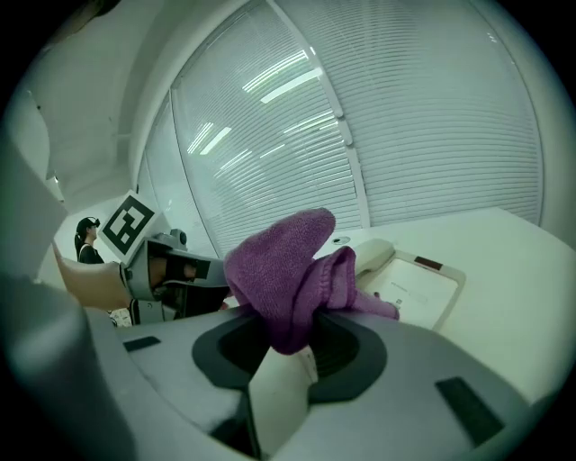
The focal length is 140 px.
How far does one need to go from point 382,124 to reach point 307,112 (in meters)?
0.290

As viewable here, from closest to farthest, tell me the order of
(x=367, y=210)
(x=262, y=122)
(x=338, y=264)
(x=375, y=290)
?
(x=338, y=264), (x=375, y=290), (x=367, y=210), (x=262, y=122)

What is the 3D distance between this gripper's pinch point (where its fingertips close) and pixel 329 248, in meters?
0.364

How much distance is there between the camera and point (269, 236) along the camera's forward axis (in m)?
0.091

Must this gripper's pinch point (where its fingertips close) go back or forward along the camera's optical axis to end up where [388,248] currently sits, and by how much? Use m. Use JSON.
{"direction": "forward", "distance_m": 0.077}

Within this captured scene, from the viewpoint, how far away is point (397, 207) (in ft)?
1.440

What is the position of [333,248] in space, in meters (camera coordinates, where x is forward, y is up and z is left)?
(0.430, -0.056, -0.146)

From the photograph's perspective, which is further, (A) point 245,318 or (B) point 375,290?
(B) point 375,290

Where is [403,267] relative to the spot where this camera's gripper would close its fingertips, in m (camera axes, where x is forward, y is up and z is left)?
(0.052, 0.001, -0.173)

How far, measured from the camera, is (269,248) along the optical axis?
0.086m

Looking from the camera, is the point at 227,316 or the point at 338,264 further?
the point at 338,264

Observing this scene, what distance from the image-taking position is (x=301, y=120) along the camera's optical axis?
0.465 metres

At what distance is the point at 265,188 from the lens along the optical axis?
65.6 centimetres

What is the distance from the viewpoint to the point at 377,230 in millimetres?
451

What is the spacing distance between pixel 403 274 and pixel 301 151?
1.807 feet

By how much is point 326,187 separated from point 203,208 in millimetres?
899

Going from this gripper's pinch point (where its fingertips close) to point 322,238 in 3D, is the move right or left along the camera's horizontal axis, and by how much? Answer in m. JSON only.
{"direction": "right", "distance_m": 0.032}

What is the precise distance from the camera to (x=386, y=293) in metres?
0.146

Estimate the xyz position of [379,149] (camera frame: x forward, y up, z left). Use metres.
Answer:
(0.393, 0.300, -0.328)

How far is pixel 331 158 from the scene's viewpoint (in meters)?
0.481

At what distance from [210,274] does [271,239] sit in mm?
89

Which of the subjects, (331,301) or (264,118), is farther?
(264,118)

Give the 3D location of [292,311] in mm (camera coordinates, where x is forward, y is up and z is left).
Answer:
(81, -51, -2)

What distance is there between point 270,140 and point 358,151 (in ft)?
1.257

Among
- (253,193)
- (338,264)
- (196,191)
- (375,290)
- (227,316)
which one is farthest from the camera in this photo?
(196,191)

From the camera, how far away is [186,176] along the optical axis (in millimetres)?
892

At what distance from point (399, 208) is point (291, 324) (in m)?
0.576
